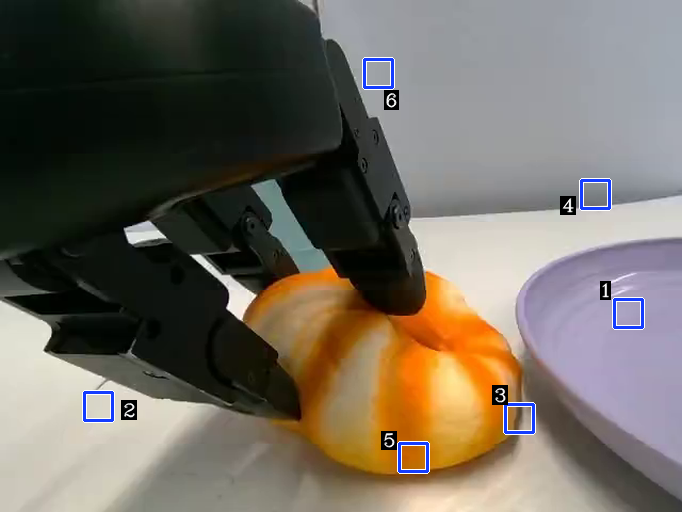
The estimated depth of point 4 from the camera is 17 in.
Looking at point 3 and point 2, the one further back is point 2.
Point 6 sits 18 in from the camera.
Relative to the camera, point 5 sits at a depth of 5 in.
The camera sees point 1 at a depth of 8 in.
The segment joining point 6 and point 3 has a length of 16 in.
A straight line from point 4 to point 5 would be 16 in long.
